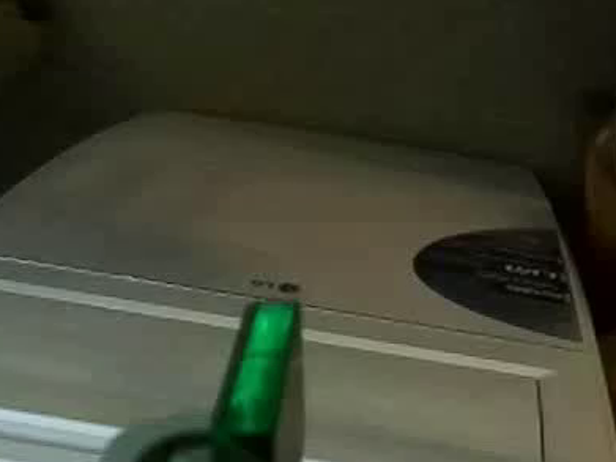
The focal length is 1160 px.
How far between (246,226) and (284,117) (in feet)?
1.70

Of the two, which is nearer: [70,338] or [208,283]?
[70,338]

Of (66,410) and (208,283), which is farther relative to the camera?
(208,283)

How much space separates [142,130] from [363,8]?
1.096 ft

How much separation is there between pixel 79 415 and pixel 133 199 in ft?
1.03

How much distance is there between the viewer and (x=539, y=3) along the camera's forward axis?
1313 millimetres

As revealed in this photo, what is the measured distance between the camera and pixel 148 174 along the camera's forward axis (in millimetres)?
985

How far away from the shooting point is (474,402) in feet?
2.23

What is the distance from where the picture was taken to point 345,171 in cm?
111.5

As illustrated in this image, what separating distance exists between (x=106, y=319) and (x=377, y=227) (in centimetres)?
26.6

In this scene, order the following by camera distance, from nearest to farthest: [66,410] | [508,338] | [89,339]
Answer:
[66,410] < [89,339] < [508,338]

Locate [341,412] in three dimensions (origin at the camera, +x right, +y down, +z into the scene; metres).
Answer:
(0.019, 0.102, 0.654)

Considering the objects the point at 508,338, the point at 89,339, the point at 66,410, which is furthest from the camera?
the point at 508,338

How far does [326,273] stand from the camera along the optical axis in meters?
0.82

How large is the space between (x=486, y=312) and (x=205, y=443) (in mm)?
677

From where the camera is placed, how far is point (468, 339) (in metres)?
0.74

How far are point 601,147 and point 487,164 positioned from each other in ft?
1.04

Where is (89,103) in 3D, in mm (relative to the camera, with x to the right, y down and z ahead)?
(-262, -155, 1415)

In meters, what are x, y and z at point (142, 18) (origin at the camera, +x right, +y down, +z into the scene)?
(-0.194, -0.253, 1.382)

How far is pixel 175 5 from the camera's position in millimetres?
1373

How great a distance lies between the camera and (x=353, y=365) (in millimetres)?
705

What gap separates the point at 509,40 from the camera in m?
1.33
